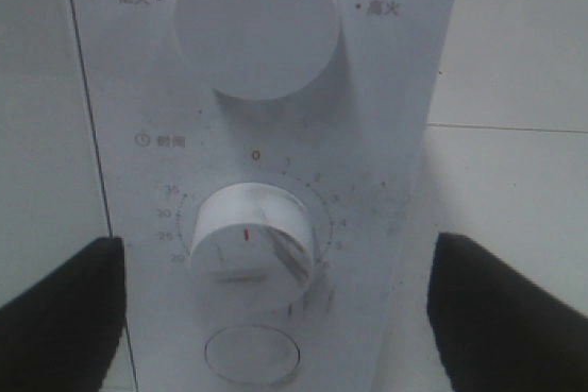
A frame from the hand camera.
<question>Which wording, closer to or farther from, turns 'the round button at column 248, row 355 is ___ the lens than the smooth white round plastic knob at column 257, row 22' into an incorrect statement? Format: JSON</question>
<answer>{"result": "closer to"}</answer>
<question>If y increases upward from the bottom of the image, is the y of the white dial knob at column 252, row 249 minus the y of the round button at column 248, row 355 positive or negative? Format: JSON</question>
<answer>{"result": "positive"}</answer>
